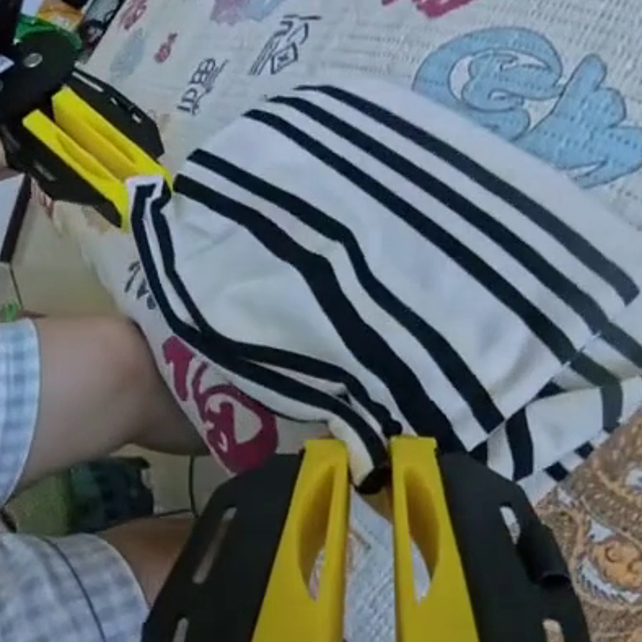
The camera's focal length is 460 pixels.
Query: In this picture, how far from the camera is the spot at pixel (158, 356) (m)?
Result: It's roughly 0.378 meters from the lens.
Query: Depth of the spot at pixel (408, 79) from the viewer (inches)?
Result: It's roughly 10.5 inches from the lens.
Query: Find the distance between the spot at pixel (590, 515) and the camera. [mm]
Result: 156 millimeters, roughly.
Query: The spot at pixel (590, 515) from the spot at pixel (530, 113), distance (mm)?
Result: Roughly 195 millimeters.
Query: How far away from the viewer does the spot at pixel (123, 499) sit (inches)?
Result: Maybe 39.9 inches.
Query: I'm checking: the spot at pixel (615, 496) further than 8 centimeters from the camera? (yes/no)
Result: yes
